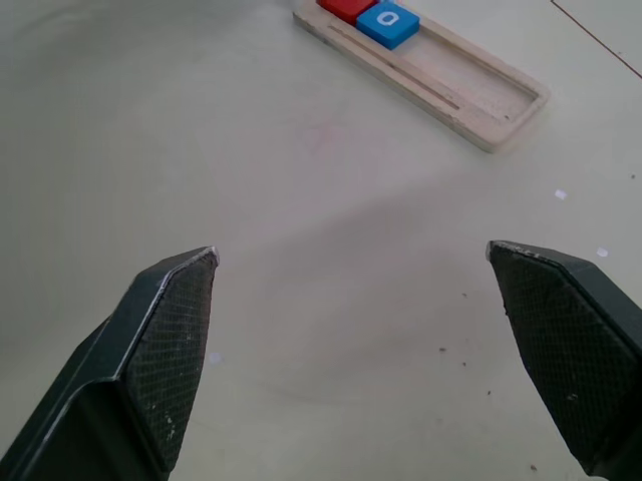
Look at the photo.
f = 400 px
When you look at this picture and think about how far things are from the camera, which would you say is nearer, the point at [580, 402] or the point at [394, 57]? -> point at [580, 402]
How far away does the point at [185, 344] sit from the point where this was shot (centimeters)? Leave out the unit. -> 7.7
Tell me the distance from the viewpoint to the point at [518, 293]. Give it in centimeters. Leave out the unit. -> 8.8
